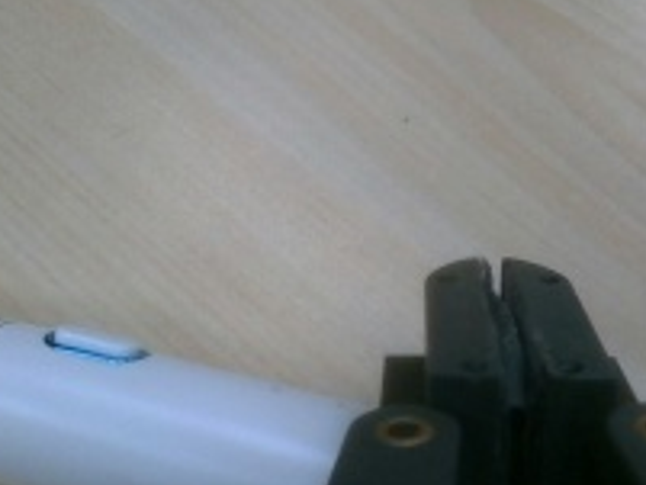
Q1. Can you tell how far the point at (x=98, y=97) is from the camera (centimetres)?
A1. It's about 15.9 centimetres away.

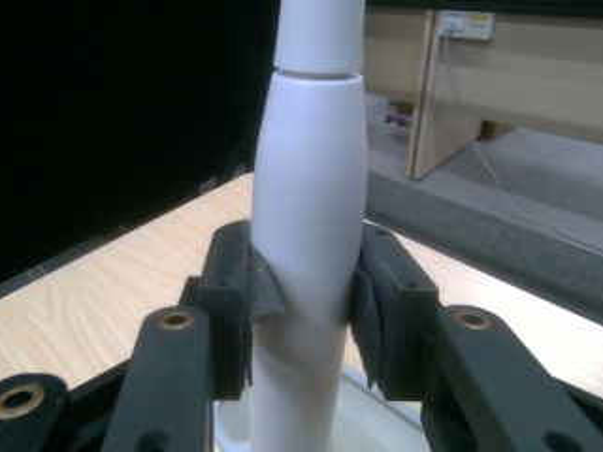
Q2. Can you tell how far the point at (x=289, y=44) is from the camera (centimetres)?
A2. It's about 7.9 centimetres away.

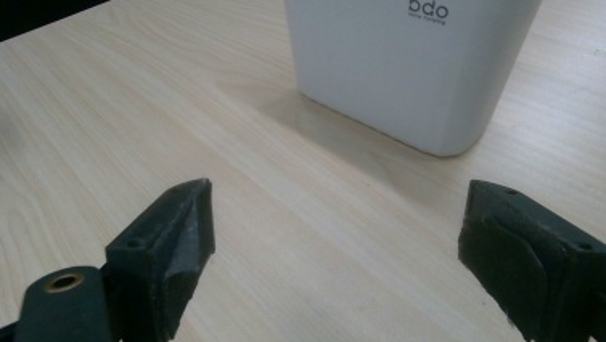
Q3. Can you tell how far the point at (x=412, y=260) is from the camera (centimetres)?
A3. It's about 18.5 centimetres away.

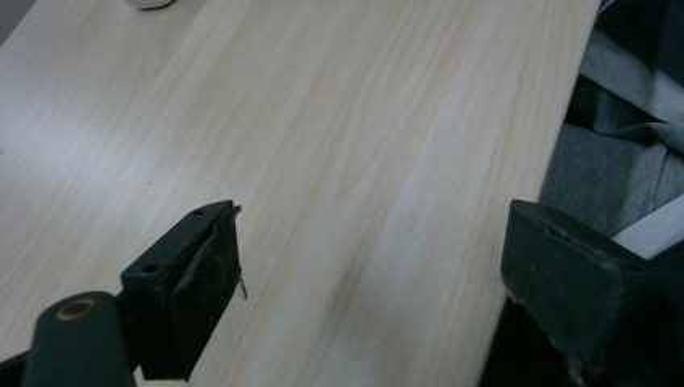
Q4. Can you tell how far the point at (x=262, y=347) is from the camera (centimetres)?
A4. It's about 13.4 centimetres away.

